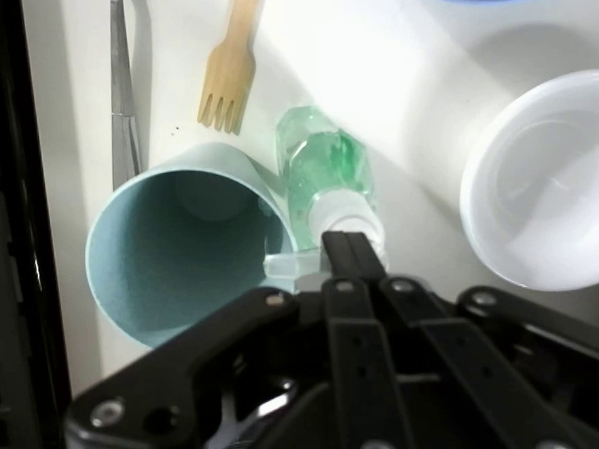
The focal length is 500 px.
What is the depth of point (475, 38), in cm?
30.1
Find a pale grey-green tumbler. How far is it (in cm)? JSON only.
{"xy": [182, 251], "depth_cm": 29.3}
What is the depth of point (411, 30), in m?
0.300
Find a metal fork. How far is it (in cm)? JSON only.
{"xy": [121, 68], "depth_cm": 30.0}
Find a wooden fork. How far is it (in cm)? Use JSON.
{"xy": [230, 68], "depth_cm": 30.6}
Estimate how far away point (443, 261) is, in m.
0.353
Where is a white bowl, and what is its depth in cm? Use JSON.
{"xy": [572, 183], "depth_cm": 32.9}
